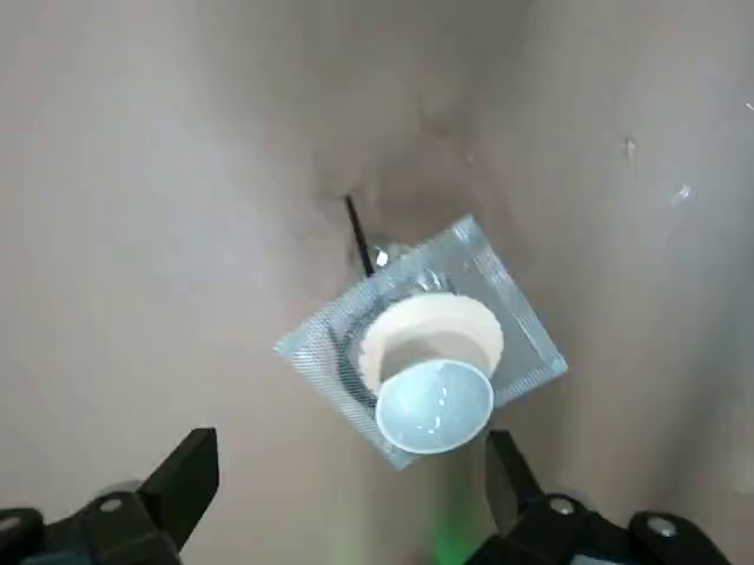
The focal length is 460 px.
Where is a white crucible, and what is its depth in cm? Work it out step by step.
Position in the image: (432, 400)
Endpoints: (376, 407), (494, 407)
Apparent size = 494 − 376 = 118 px
Physical size ≈ 6.6 cm
Depth = focal length × physical size ÷ apparent size = 460 × 6.6 ÷ 118 = 25.7 cm
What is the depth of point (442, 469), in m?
0.499
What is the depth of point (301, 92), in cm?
30.6
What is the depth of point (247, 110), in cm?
30.7
